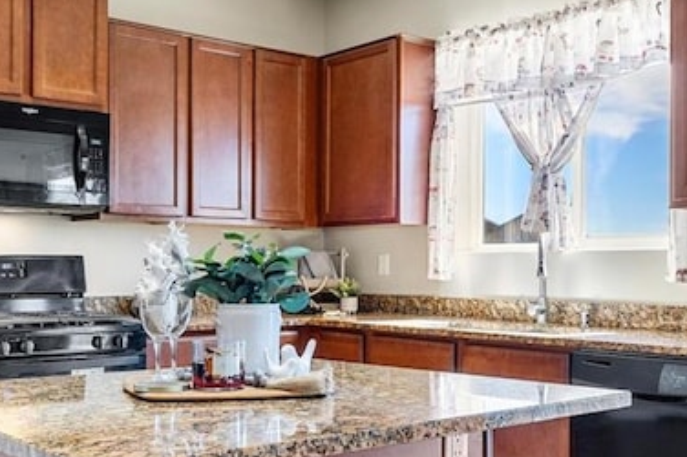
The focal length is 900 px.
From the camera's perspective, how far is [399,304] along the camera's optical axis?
477 cm

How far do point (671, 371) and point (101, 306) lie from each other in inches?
101

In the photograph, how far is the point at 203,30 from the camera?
477cm

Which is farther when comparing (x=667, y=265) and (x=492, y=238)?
(x=492, y=238)

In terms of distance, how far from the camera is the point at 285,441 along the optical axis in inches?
55.0

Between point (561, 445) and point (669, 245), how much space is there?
0.88 meters

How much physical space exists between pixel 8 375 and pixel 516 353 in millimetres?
1917

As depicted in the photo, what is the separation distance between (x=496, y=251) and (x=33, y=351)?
2.21 m

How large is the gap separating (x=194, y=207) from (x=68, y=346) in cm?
111

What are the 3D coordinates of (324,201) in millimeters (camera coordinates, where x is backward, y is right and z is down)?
(-4803, -105, -140)

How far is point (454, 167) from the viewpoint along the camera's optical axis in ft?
14.7

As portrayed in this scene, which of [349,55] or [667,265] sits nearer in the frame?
[667,265]

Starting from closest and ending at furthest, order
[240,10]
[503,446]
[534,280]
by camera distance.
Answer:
[503,446]
[534,280]
[240,10]

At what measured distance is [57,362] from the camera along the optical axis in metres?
3.38

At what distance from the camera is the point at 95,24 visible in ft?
12.7

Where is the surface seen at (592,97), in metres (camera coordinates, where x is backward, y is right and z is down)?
(-3.89, 1.03, -0.54)

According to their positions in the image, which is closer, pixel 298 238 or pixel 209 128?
pixel 209 128

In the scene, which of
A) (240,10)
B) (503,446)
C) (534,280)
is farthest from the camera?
(240,10)

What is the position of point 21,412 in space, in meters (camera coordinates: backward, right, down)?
(-1.61, -0.60, 0.34)

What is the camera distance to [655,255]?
12.1ft

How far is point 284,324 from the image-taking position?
166 inches

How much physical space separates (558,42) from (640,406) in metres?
1.65

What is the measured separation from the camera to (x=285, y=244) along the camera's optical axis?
5106 millimetres
